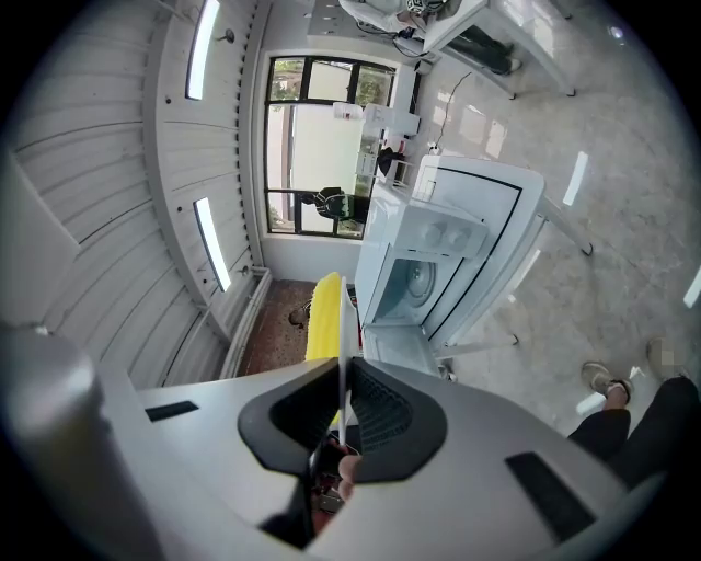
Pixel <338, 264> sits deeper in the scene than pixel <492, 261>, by 11.5 feet.
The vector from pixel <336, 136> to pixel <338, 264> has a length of 8.7 feet.
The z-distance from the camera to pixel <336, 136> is 8.0 feet.
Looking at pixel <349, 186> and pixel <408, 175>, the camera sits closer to pixel <408, 175>.
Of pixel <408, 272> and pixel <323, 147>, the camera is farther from pixel <323, 147>.
